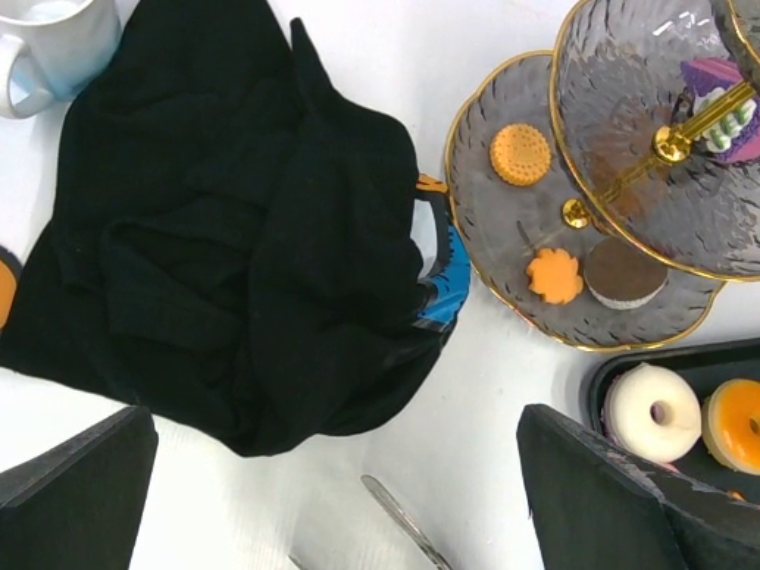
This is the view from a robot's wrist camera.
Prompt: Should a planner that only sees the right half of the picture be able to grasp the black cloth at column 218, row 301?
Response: no

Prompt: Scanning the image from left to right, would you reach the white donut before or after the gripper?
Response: after

